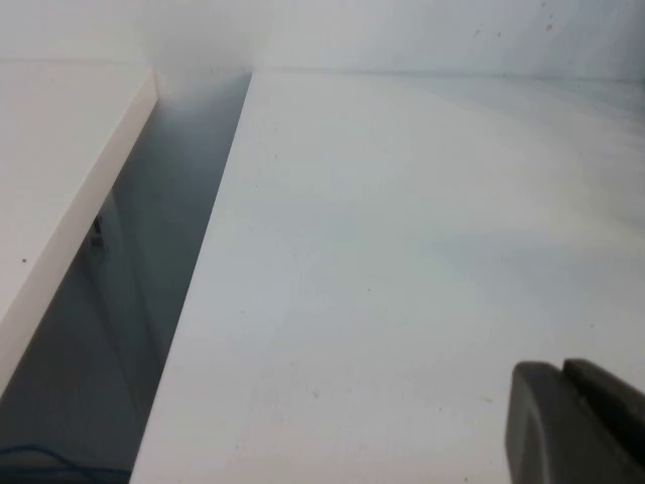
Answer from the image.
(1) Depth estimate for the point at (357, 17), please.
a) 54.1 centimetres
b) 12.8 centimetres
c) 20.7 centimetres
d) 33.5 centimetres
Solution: a
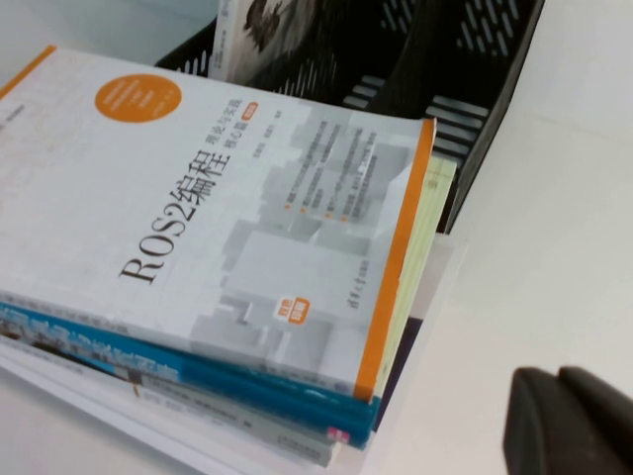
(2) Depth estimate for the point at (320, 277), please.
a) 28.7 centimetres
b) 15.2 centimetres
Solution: a
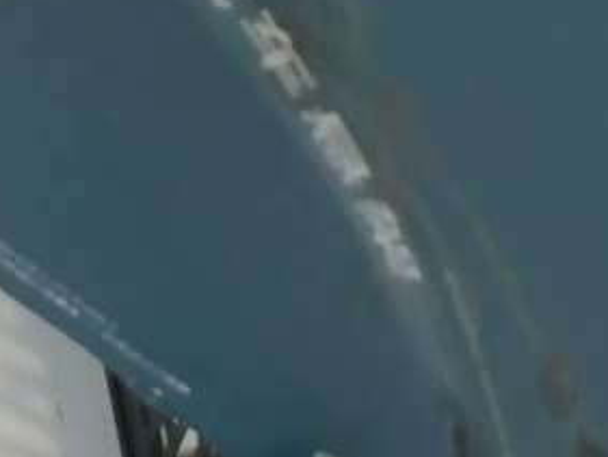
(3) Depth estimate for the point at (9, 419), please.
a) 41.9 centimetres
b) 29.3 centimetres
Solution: a
